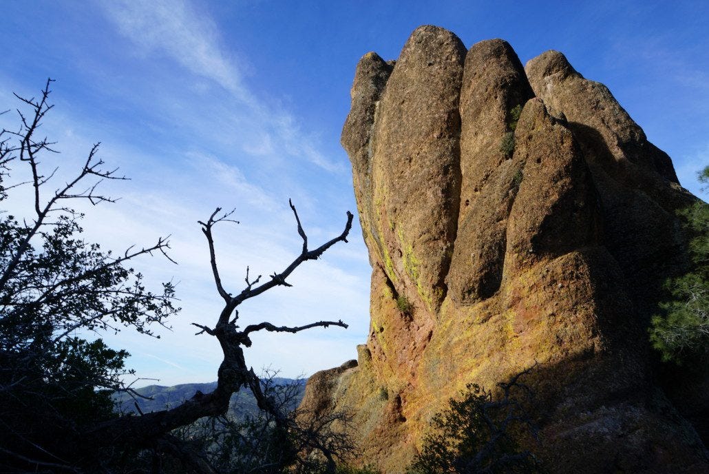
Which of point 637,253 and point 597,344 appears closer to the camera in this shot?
point 597,344

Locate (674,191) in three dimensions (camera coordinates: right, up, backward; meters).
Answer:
(13.12, 1.85, -19.19)

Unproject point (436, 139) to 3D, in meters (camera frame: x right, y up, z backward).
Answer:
(3.72, 4.44, -21.31)

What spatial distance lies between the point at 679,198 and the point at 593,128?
4.92 meters

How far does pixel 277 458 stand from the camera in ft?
26.5

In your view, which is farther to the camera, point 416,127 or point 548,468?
point 416,127

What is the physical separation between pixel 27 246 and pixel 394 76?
20.4 meters

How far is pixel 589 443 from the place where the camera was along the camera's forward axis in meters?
12.5

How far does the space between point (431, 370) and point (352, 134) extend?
1434cm

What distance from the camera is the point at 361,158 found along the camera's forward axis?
85.3 feet

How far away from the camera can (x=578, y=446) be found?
41.0 feet

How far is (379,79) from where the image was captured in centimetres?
2817

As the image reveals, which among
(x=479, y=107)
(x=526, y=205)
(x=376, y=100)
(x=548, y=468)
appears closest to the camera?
(x=548, y=468)

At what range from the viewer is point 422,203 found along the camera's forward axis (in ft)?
68.0

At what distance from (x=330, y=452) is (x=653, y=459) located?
29.7ft

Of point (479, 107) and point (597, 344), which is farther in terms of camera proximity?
point (479, 107)

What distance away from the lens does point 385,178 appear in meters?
22.9

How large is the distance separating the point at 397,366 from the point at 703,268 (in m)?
12.7

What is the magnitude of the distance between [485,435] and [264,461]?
6.75m

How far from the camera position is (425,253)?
2025 centimetres

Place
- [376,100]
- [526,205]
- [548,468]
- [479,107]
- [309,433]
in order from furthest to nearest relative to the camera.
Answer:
1. [376,100]
2. [479,107]
3. [526,205]
4. [548,468]
5. [309,433]

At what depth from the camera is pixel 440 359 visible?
18.1 m

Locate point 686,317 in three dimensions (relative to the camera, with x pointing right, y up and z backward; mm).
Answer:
(10488, -2532, -14766)
